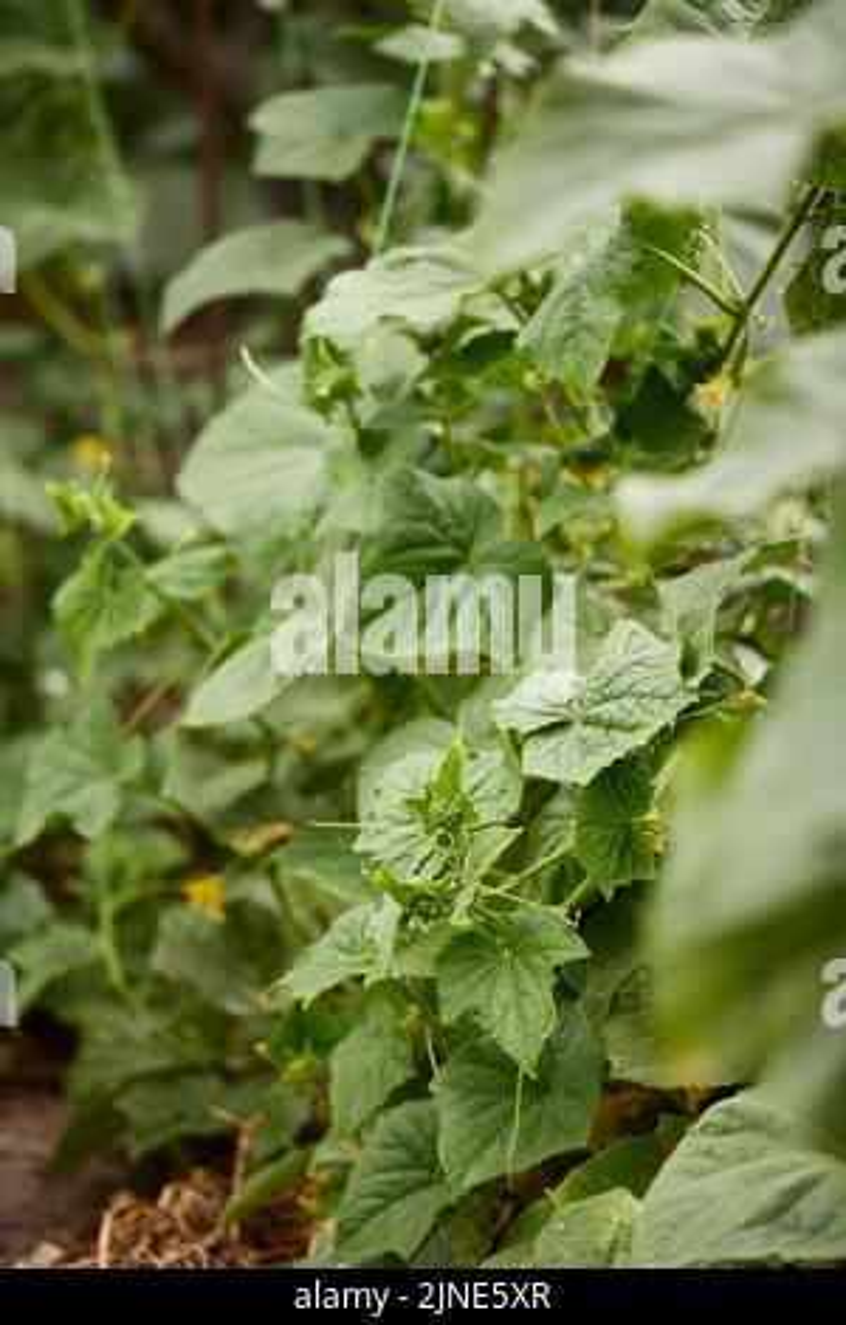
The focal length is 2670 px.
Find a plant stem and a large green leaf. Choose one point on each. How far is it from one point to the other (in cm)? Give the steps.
Plant stem: pixel (768, 272), depth ~ 164.8 cm
Large green leaf: pixel (599, 709), depth ~ 159.4 cm
Gap across the image ~ 29.0 cm
Depth gap = 164.8 - 159.4 = 5.4 cm
Distance = sqrt(gap across the image**2 + depth gap**2) = sqrt(29.0**2 + 5.4**2) = 29.5 cm
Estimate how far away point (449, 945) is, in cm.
163.0
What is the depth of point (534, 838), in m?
1.706
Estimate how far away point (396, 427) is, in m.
1.916
